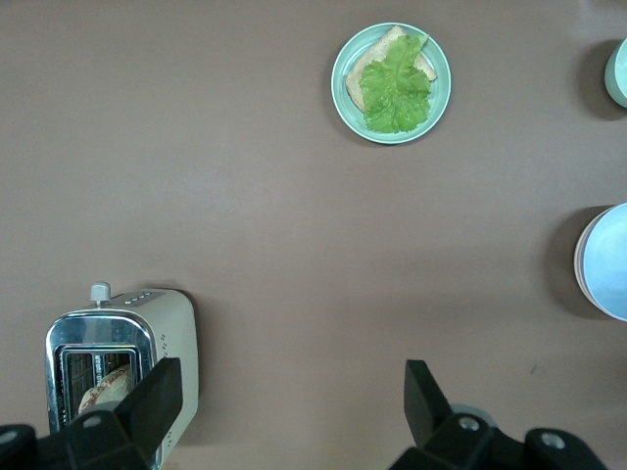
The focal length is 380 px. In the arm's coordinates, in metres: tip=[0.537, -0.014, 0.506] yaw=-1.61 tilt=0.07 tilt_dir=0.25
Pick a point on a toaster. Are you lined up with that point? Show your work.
Toaster: at (129, 330)
Going straight down, the gripper lands at: (317, 269)
Gap right in the image ≈ -0.245 m
Gap up in the image ≈ -0.060 m
Image right, in the arm's axes = (cos(yaw), sin(yaw)) = (cos(-1.61), sin(-1.61)) = (-0.039, -0.999)
Image up, in the arm's axes = (-sin(yaw), cos(yaw)) = (0.999, -0.039)
Move = gap right × image right + gap up × image up = -0.245 × (-0.039, -0.999) + (-0.060) × (0.999, -0.039) = (-0.050, 0.247) m
Target = tip + move = (0.537, -0.014) + (-0.050, 0.247) = (0.487, 0.233) m
Length of the move = √((-0.050)² + 0.247²) = 0.252 m
Lined up (within 0.02 m)? 0.252 ≥ 0.02, so no
